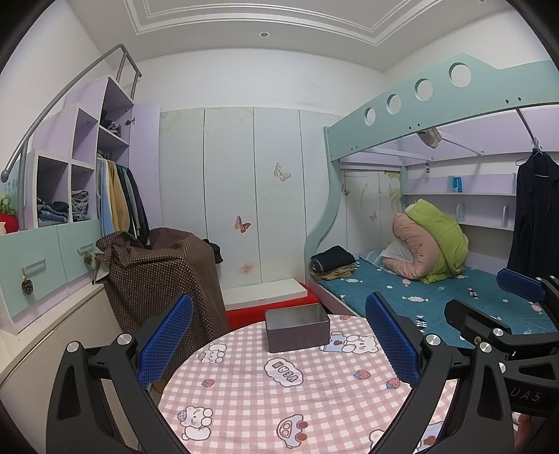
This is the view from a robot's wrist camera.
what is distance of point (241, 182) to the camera Close to 165.3 centimeters.
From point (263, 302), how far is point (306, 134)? That's roughly 142.8 centimeters.
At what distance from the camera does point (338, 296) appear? Looks like 134.7 centimeters.
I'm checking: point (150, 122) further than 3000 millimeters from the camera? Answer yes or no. no
